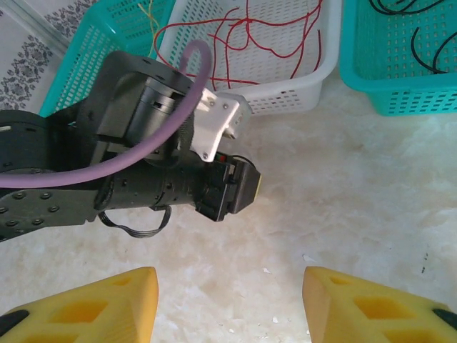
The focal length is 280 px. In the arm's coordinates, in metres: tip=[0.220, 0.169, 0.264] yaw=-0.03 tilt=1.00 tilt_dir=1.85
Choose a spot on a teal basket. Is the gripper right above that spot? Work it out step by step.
Teal basket: pixel (380, 67)
Going straight down, the gripper lands at: (331, 305)
Offset right in the picture ≈ 0.114 m
Offset up in the picture ≈ 0.292 m
Picture right, in the arm's axes = (cos(yaw), sin(yaw)) = (cos(-0.03), sin(-0.03)) = (1.000, -0.030)
Picture up, in the arm's axes = (-sin(yaw), cos(yaw)) = (0.030, 1.000)
Move = offset right · picture right + offset up · picture up = 0.114 · (1.000, -0.030) + 0.292 · (0.030, 1.000) = (0.123, 0.289) m
Target = tip + move = (0.220, 0.169) + (0.123, 0.289) = (0.343, 0.458) m
Distance to move = √(0.123² + 0.289²) = 0.314 m
Lined up (within 0.02 m)? 0.314 ≥ 0.02, so no
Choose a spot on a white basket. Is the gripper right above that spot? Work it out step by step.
White basket: pixel (280, 94)
Going straight down, the gripper lands at: (331, 305)
Offset right in the picture ≈ -0.010 m
Offset up in the picture ≈ 0.223 m
Picture right, in the arm's axes = (cos(yaw), sin(yaw)) = (cos(-0.03), sin(-0.03)) = (1.000, -0.030)
Picture up, in the arm's axes = (-sin(yaw), cos(yaw)) = (0.030, 1.000)
Move = offset right · picture right + offset up · picture up = -0.010 · (1.000, -0.030) + 0.223 · (0.030, 1.000) = (-0.003, 0.223) m
Target = tip + move = (0.220, 0.169) + (-0.003, 0.223) = (0.217, 0.392) m
Distance to move = √((-0.003)² + 0.223²) = 0.223 m
Lined up (within 0.02 m)? 0.223 ≥ 0.02, so no
